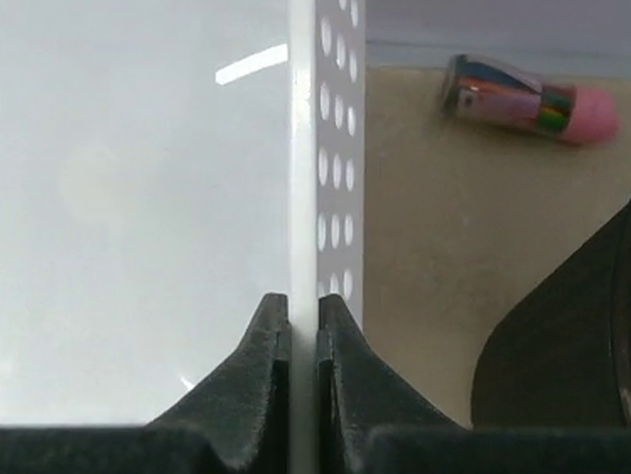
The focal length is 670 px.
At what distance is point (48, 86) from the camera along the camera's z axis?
0.794 feet

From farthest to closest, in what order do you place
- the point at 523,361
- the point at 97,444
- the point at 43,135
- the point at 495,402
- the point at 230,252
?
the point at 495,402 → the point at 523,361 → the point at 43,135 → the point at 230,252 → the point at 97,444

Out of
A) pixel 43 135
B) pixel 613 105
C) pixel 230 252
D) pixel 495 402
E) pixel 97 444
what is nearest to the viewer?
pixel 97 444

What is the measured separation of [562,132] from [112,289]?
38.4 centimetres

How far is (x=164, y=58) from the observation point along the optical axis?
8.98 inches

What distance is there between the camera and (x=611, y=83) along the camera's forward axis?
0.54 meters

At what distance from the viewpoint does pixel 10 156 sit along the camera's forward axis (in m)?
0.25

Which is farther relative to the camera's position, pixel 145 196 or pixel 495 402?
pixel 495 402

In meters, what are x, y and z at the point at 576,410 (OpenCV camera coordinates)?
(0.105, 0.070, 0.267)

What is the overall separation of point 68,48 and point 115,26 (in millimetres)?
21

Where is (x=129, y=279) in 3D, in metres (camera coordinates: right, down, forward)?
(-0.065, 0.015, 0.231)

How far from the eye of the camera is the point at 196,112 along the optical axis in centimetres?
22.4

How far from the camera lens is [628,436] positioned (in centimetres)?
3.4

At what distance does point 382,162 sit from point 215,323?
1.019 feet

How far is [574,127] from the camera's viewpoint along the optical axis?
0.49 meters

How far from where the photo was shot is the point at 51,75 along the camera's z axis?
24.2cm

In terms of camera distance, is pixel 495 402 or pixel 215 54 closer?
pixel 215 54

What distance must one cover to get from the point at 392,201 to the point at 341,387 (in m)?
0.41

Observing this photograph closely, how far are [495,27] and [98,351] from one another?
42.4 centimetres

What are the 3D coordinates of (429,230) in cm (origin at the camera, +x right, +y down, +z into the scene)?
(8.4, -0.5, 49.3)

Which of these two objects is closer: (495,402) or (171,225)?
(171,225)

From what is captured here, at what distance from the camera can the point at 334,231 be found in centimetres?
14.5

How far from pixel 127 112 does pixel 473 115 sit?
32.7 centimetres
